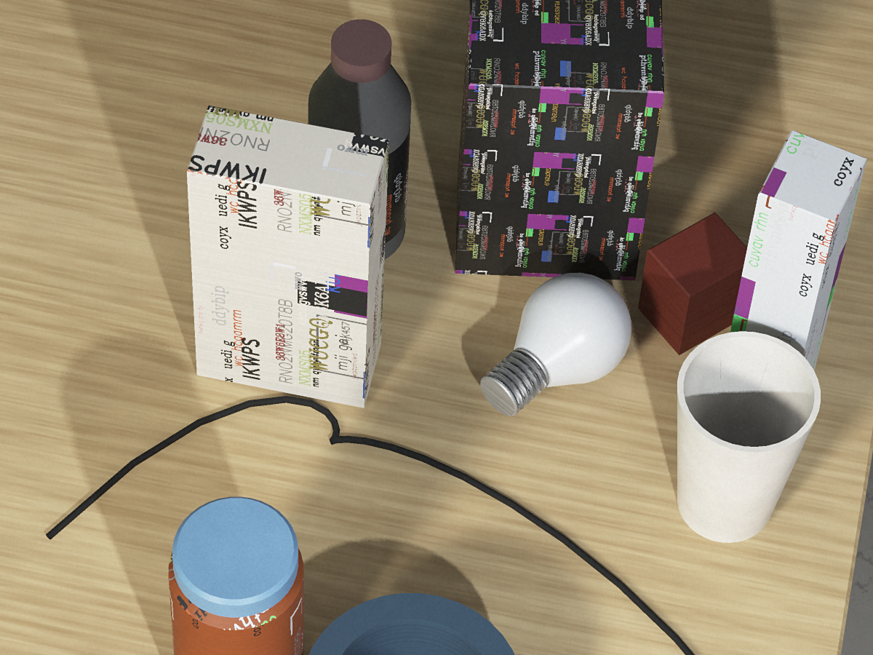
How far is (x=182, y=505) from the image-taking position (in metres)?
1.56

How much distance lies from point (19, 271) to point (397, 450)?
22.8cm

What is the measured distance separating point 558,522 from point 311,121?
0.780 ft

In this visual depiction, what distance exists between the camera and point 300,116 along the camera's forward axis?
170.1 cm

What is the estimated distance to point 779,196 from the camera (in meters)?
1.44

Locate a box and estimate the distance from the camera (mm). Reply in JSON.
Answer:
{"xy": [287, 254], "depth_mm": 1497}

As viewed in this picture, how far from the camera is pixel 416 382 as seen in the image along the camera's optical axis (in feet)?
5.27

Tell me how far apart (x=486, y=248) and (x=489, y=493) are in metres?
0.14

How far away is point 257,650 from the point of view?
1.42 metres

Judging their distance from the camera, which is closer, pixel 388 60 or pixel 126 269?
pixel 388 60

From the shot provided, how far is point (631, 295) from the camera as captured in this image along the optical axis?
1.64 metres

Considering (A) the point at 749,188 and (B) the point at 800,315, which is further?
(A) the point at 749,188

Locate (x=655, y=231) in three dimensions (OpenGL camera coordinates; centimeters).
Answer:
(11.7, 5.1, -166.6)

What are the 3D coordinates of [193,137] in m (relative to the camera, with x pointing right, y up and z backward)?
(-0.132, 0.104, -1.690)

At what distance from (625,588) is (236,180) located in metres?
0.28

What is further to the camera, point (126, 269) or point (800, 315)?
point (126, 269)

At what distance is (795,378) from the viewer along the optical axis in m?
1.51

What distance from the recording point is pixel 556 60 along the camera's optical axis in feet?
5.00
